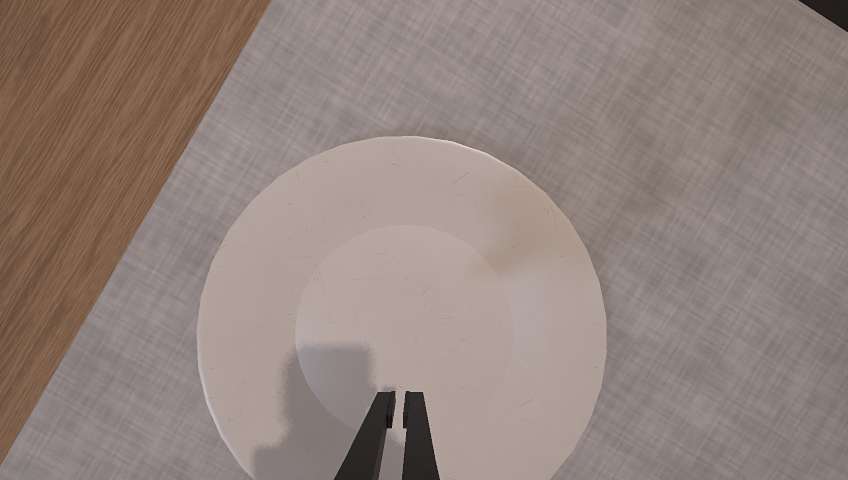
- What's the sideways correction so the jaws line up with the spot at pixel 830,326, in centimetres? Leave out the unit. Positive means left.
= -29
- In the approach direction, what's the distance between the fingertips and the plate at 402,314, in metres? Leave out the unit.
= 0.09
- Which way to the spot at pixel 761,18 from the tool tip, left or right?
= right
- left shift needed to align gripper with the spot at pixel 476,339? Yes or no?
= No
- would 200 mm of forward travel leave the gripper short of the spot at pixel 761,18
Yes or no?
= No
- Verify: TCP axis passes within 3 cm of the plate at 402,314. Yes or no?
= Yes
